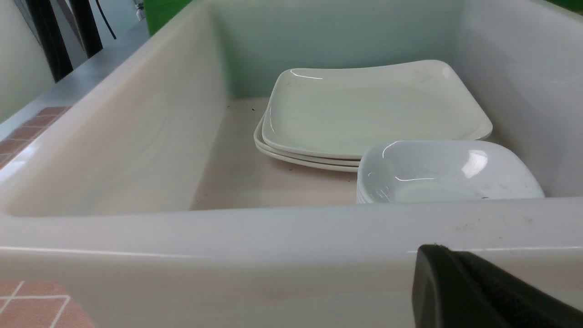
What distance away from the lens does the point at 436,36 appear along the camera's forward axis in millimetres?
575

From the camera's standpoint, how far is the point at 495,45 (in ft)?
1.557

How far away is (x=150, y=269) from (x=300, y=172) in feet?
0.978

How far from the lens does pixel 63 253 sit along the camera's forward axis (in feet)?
0.503

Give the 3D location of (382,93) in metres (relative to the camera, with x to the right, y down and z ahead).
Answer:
(0.115, -0.097, 0.529)

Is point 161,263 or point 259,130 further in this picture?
point 259,130

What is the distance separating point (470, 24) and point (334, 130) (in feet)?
0.816

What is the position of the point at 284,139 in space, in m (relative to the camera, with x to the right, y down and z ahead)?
(-0.010, -0.032, 0.438)

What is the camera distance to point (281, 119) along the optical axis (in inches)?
19.13

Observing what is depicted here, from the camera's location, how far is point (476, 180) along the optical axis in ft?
1.069

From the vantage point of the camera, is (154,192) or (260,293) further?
(154,192)

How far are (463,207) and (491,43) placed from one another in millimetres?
402

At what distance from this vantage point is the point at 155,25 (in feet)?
1.952

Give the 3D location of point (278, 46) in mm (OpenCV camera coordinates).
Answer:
(-22, -176, 589)

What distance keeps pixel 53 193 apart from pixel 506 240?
0.714 ft

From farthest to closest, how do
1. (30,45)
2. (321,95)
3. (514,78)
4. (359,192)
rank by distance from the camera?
1. (30,45)
2. (321,95)
3. (514,78)
4. (359,192)

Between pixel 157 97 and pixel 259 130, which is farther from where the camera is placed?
pixel 259 130

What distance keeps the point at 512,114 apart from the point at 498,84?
47 mm

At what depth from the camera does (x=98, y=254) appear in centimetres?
15.2

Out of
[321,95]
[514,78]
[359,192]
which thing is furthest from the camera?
[321,95]

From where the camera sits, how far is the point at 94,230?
162mm

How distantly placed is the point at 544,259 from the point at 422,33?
1.626 ft

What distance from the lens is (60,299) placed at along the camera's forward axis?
310 millimetres
